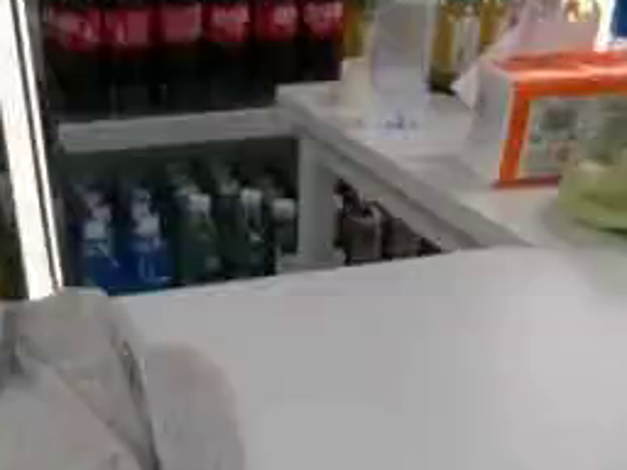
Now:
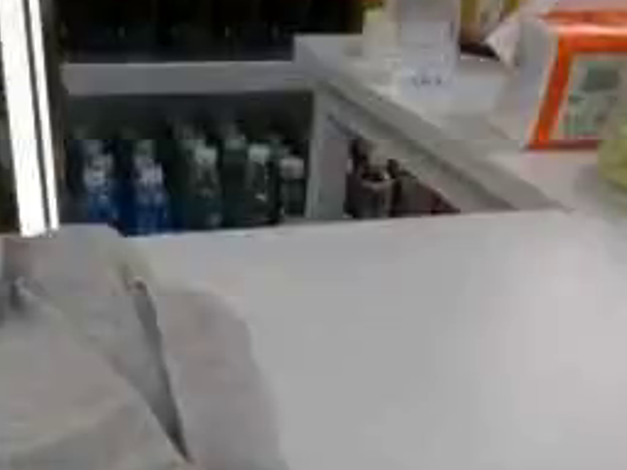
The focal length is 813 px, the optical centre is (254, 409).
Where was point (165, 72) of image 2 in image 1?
[156, 126]
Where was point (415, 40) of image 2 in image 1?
[389, 85]
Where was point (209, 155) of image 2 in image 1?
[203, 201]
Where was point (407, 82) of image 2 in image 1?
[382, 126]
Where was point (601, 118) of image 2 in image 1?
[562, 154]
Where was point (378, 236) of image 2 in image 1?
[356, 279]
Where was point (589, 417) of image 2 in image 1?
[534, 444]
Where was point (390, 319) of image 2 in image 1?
[356, 362]
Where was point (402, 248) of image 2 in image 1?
[371, 293]
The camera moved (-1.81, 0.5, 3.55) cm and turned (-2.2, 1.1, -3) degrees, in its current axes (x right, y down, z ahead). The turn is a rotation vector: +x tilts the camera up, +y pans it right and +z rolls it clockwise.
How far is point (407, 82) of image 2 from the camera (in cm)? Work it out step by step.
Match in image 1: (382, 126)
Lens distortion: small
With the camera's turn undone = (382, 126) rotated by (2.2, -1.1, 3) degrees = (383, 98)
Parallax in x = 383 - 407 = -24 px
Pixels from centre = 383 - 254 = 129 px
Depth = (focal length * move right - pixels from centre * move ahead) / parallax = (813 * (-1.81) - 129 * 3.55) / (-24) = (-1471.53 - 457.95) / (-24) = -1929.48 / (-24) = 80.4 cm
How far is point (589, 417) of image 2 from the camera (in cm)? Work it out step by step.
Match in image 1: (534, 444)
Lens distortion: small
With the camera's turn undone = (534, 444) rotated by (2.2, -1.1, 3) degrees = (515, 427)
Parallax in x = 515 - 589 = -74 px
Pixels from centre = 515 - 254 = 261 px
Depth = (focal length * move right - pixels from centre * move ahead) / parallax = (813 * (-1.81) - 261 * 3.55) / (-74) = (-1471.53 - 926.55) / (-74) = -2398.08 / (-74) = 32.4 cm
